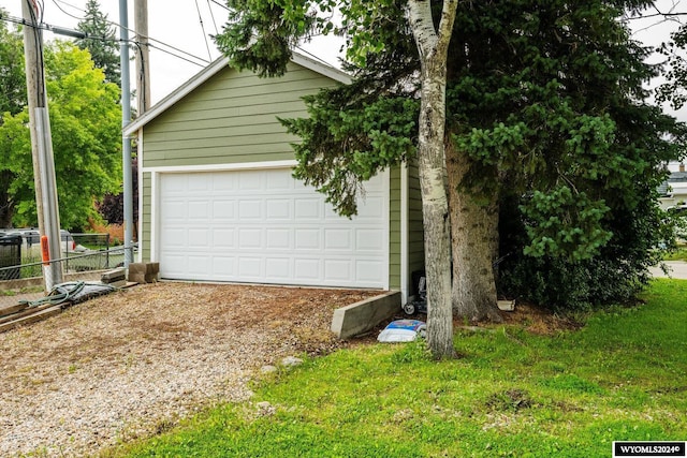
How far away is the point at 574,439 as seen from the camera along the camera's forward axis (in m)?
3.00

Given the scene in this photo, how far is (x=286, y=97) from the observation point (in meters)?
8.09

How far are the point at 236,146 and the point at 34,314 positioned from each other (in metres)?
3.95

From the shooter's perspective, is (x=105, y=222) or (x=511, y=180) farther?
(x=105, y=222)

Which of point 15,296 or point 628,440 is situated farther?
point 15,296

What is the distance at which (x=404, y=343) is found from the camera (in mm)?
5367

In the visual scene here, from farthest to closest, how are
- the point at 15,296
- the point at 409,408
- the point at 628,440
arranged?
the point at 15,296 > the point at 409,408 > the point at 628,440

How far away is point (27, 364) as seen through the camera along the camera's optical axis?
200 inches

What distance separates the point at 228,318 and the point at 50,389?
2504 mm

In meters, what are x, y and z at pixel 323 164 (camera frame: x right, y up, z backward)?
(-0.24, 0.77, -5.89)

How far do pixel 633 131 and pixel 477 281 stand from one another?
2.45 metres

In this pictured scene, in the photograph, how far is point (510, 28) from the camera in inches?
208

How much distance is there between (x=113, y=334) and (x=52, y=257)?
3199 mm

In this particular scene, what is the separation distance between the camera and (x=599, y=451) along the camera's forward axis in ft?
9.34

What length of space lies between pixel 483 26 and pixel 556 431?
4.11 meters

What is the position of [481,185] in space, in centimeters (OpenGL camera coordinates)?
(140, 45, -502)

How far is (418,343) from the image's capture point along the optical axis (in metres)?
5.02

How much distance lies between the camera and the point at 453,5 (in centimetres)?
451

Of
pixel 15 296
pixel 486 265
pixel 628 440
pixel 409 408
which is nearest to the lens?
pixel 628 440

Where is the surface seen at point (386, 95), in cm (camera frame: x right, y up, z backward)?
(53, 162, -604)

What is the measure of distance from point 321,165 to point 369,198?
1.91 meters

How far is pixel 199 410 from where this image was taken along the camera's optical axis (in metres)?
3.67

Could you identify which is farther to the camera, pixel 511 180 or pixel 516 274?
pixel 516 274
